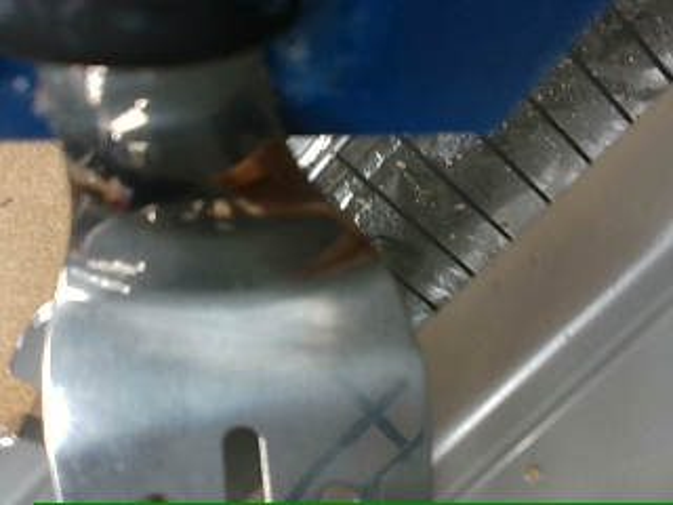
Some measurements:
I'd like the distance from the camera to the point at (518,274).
~11.6 cm
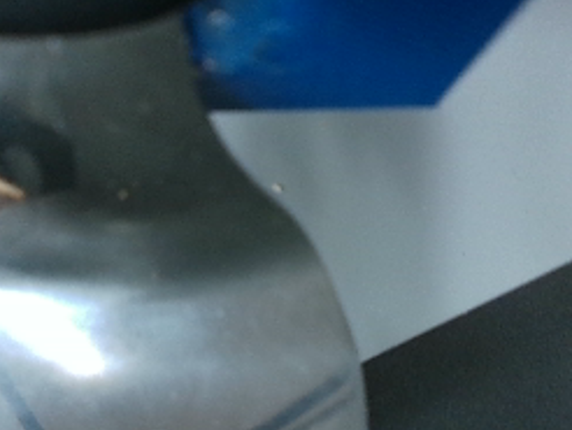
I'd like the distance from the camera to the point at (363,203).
~16.0 cm
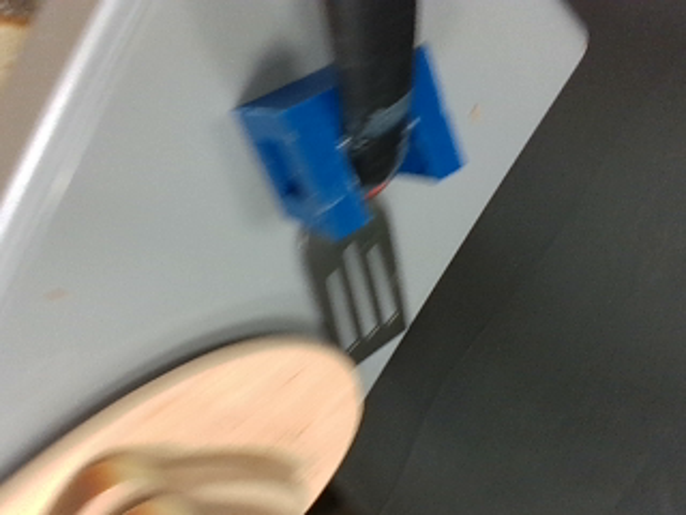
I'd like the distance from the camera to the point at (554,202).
~45.6 cm
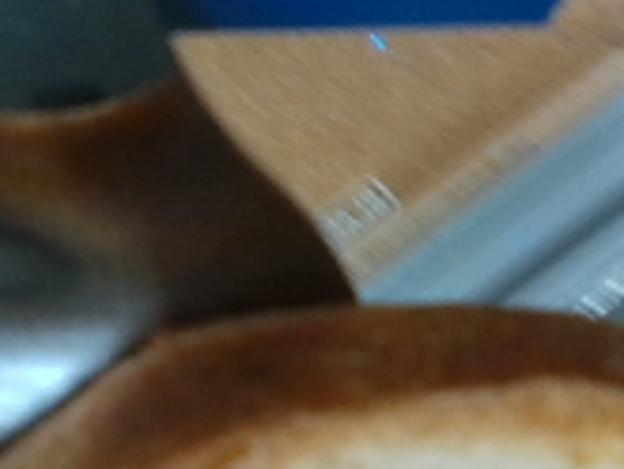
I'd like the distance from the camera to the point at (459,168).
~38.9 cm
